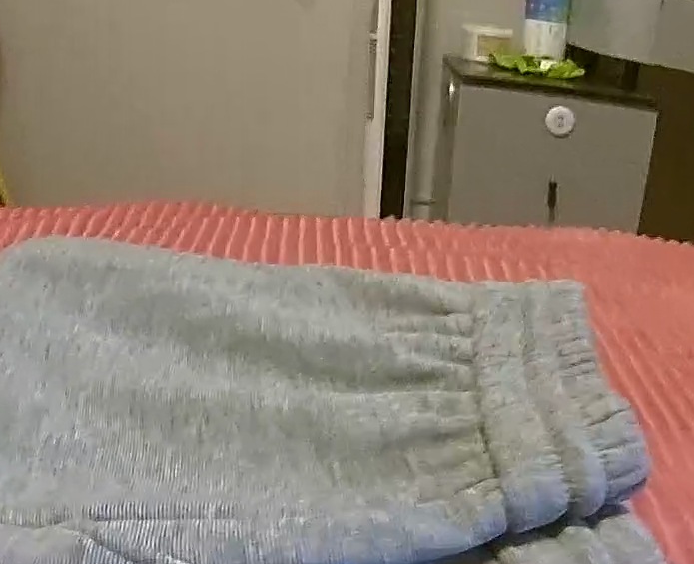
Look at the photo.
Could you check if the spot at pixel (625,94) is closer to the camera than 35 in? No
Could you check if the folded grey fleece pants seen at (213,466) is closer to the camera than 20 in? Yes
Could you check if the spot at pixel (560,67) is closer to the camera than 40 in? No
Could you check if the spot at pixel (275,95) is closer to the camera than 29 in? No
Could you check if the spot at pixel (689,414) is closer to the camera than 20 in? Yes
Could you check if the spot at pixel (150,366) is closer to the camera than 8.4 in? No
